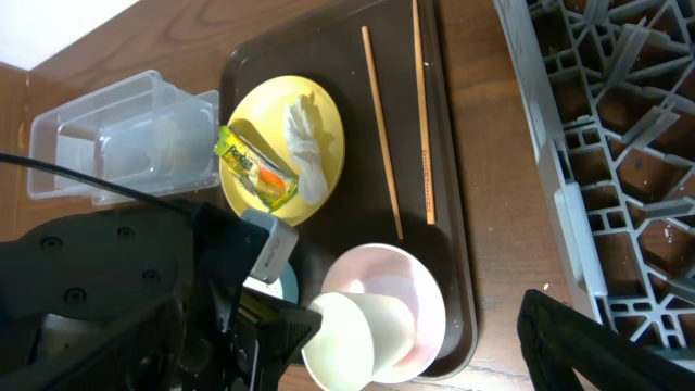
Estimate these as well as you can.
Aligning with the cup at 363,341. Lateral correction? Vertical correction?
Correction is 14 millimetres to the right and 142 millimetres down.
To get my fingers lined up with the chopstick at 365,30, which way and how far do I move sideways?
21 millimetres to the right, approximately.
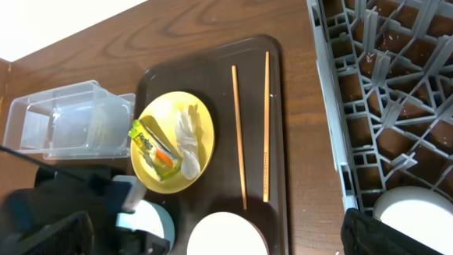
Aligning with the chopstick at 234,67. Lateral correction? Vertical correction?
Correction is 36 millimetres to the right and 3 millimetres up.
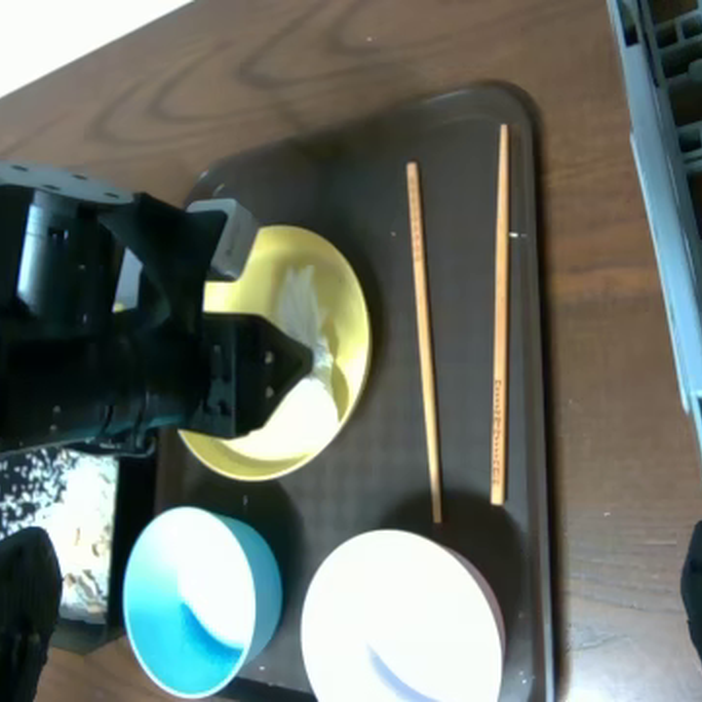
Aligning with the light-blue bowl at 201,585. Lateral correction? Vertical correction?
Correction is 115 millimetres to the left and 274 millimetres down.
